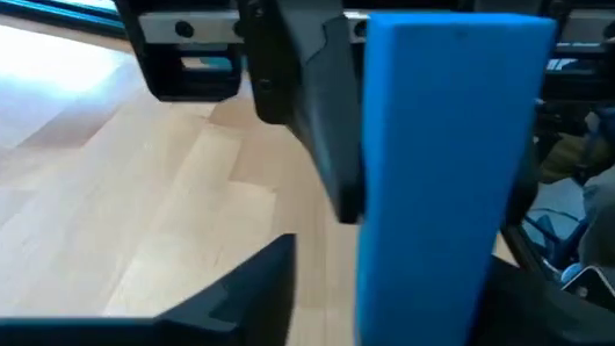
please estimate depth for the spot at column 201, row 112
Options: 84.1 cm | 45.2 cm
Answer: 45.2 cm
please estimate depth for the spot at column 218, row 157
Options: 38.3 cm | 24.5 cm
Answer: 38.3 cm
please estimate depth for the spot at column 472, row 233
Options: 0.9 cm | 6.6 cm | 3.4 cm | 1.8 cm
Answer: 6.6 cm
